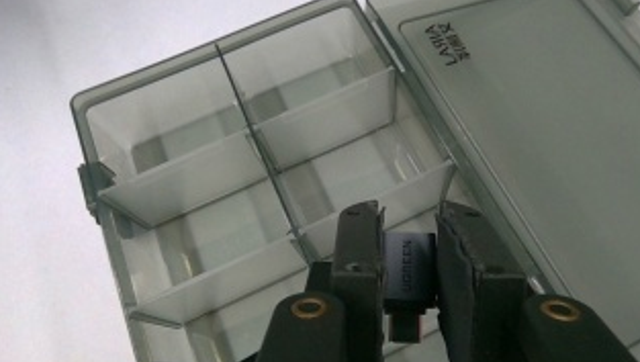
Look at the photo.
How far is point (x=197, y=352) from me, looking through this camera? 18.7 cm
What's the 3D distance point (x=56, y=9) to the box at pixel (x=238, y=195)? 17.3 cm
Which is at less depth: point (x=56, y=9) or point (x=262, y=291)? Point (x=262, y=291)
